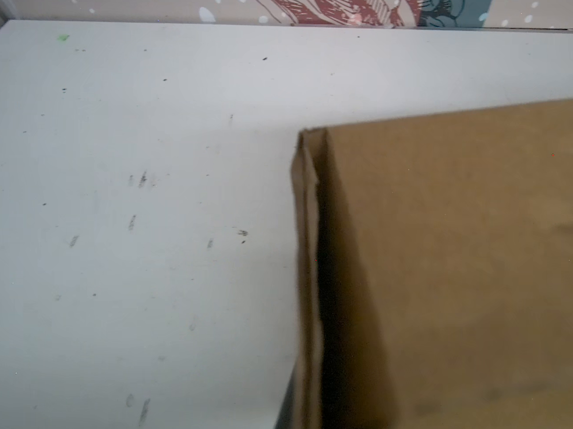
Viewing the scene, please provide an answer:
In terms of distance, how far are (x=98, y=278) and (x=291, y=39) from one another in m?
0.288

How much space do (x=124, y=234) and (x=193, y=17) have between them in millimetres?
305

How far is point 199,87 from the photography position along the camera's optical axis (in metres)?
0.307

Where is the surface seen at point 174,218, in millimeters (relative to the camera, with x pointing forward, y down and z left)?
(239, 1, 83)

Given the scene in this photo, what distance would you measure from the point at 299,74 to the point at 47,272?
261mm

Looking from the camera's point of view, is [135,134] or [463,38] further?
[463,38]

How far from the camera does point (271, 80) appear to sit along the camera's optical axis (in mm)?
305

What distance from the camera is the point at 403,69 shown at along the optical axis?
29.9 centimetres

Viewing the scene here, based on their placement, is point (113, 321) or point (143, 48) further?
point (143, 48)

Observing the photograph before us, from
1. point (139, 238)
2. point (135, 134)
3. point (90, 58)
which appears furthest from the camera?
point (90, 58)

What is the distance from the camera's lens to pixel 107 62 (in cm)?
33.6

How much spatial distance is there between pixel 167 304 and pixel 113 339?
34 mm

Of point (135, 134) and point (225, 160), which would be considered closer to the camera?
point (225, 160)

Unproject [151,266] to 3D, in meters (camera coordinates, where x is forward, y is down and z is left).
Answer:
(0.223, 0.033, 0.092)

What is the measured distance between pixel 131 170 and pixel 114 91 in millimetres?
104

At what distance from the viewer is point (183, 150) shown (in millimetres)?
270

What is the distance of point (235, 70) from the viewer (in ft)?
1.035

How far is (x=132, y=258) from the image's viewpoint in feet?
0.745

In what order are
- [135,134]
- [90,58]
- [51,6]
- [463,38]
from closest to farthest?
[135,134] → [463,38] → [90,58] → [51,6]

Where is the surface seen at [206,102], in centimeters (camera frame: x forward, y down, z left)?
(29.6, -10.4, 7.7)

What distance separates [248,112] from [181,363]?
0.199 m

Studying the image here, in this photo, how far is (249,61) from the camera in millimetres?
321

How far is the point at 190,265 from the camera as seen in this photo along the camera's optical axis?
0.221 m
